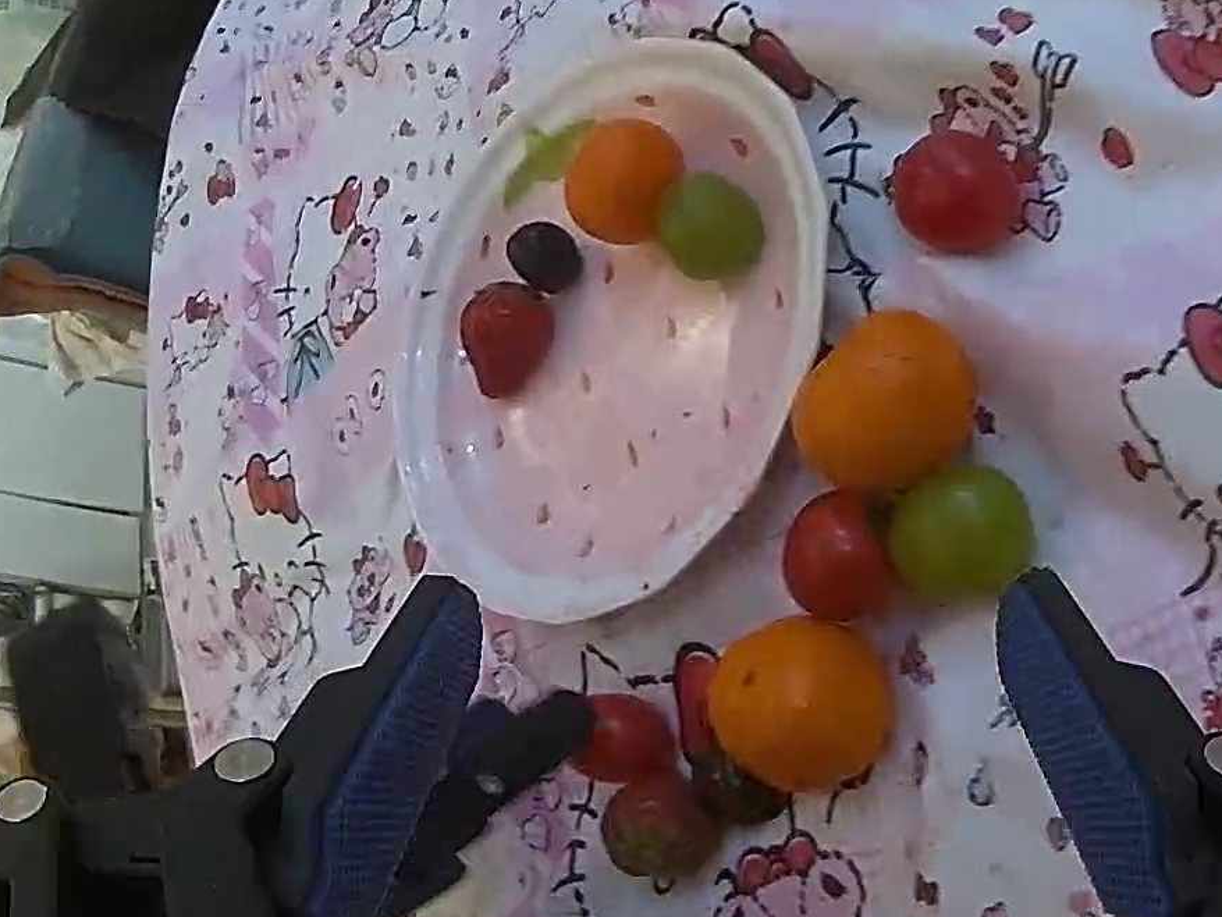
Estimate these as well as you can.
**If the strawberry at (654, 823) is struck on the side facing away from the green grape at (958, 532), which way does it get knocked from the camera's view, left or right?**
Right.

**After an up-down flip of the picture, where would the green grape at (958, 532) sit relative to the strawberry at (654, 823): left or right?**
Right.

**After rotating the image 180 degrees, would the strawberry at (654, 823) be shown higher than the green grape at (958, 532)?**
Yes.

